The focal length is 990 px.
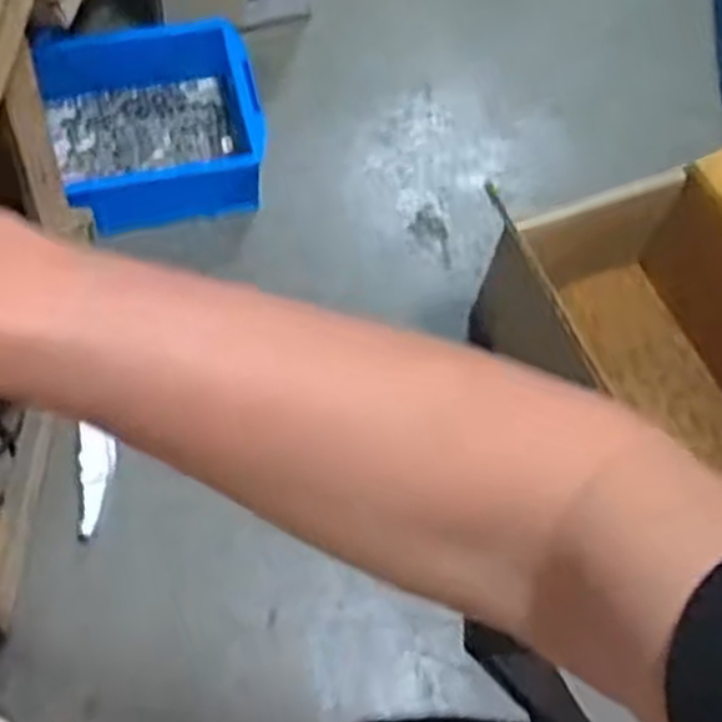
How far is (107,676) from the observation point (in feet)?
3.385

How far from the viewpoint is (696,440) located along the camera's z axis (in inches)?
45.17

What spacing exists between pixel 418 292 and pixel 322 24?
0.467 meters

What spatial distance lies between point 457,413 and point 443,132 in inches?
41.67

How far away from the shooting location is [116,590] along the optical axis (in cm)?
103.3

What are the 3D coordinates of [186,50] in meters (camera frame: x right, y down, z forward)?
(-0.239, -0.425, 1.289)

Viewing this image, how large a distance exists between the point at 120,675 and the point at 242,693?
0.126 metres

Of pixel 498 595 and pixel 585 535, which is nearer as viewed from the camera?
pixel 585 535

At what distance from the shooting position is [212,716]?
102.7cm

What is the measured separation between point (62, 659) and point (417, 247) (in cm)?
61.9

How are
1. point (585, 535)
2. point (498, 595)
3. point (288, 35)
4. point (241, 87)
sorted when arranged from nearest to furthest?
point (585, 535), point (498, 595), point (241, 87), point (288, 35)

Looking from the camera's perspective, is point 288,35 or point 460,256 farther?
point 288,35

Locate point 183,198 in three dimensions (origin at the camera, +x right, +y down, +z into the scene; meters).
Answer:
(-0.213, -0.196, 1.158)

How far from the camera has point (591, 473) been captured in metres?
0.321

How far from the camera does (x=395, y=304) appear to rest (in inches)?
48.84

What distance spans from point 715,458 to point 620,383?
12.8cm

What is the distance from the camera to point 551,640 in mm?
350

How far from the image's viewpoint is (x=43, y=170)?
2.990 feet

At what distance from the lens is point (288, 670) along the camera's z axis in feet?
3.343

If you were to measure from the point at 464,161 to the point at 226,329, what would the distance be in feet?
3.424

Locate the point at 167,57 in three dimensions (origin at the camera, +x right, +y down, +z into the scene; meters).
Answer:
(-0.264, -0.414, 1.287)

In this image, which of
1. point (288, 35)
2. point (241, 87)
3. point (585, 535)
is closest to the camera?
point (585, 535)
